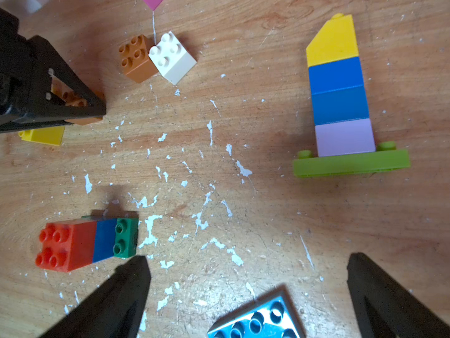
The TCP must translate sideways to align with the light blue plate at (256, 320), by 0.5 centimeters right.
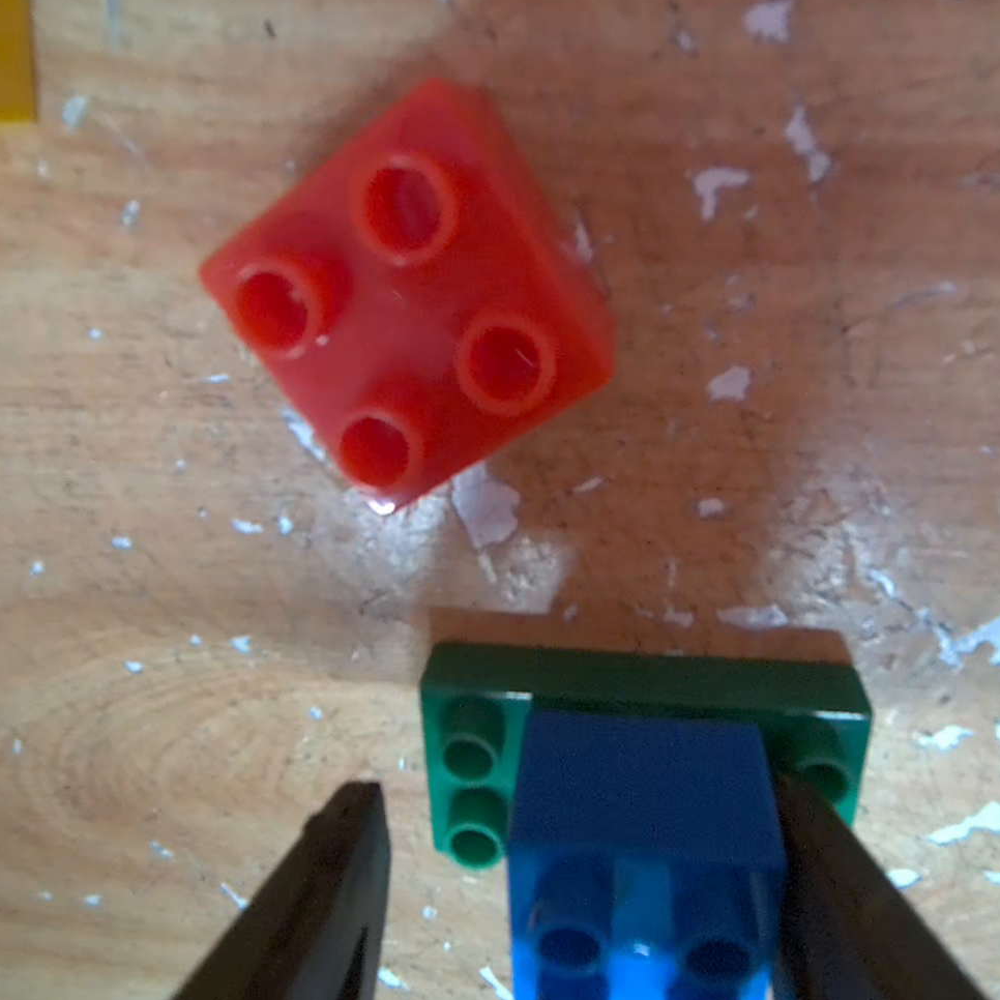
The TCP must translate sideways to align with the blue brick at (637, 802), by 0.7 centimeters right.
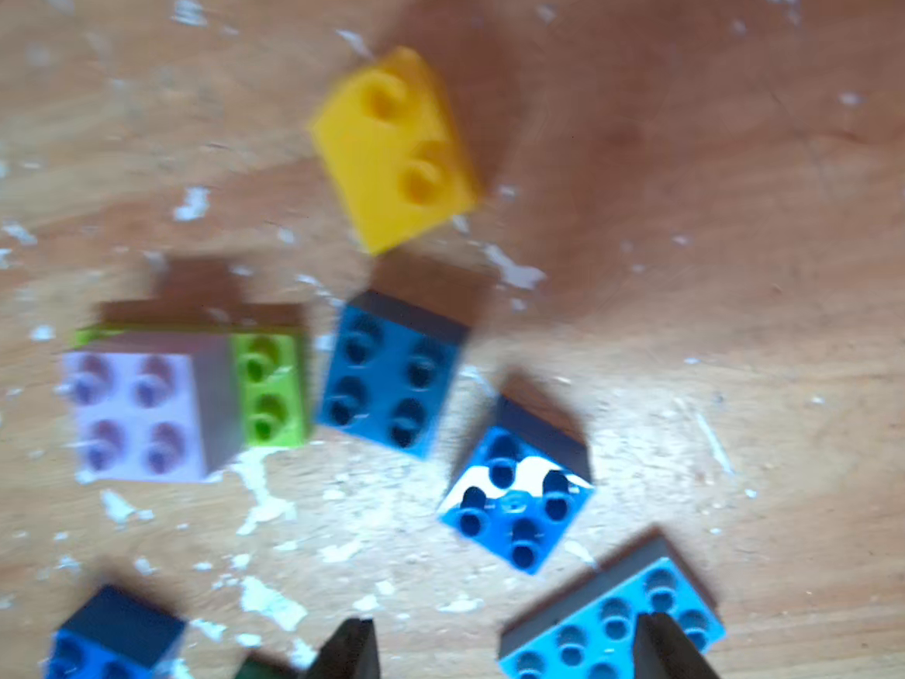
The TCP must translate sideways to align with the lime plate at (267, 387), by 6.8 centimeters left.
